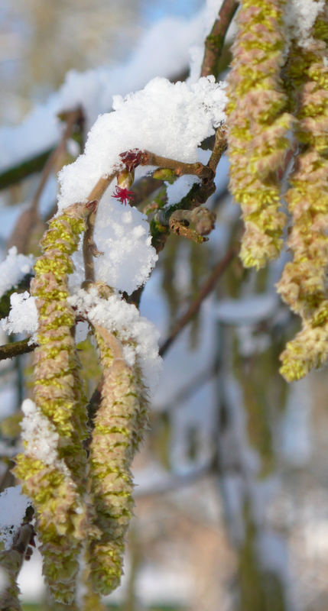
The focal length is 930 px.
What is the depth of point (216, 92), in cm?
13.5
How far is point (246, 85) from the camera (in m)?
0.11
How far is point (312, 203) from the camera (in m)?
0.12
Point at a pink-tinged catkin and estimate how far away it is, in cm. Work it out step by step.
Position in the image: (57, 412)
Opposite edges: (60, 216), (60, 601)
Apparent span = 601 − 216 = 385 px
True span ≈ 4.7 cm
Distance = focal length × true span ÷ apparent span = 930 × 4.7 ÷ 385 = 11.4 cm
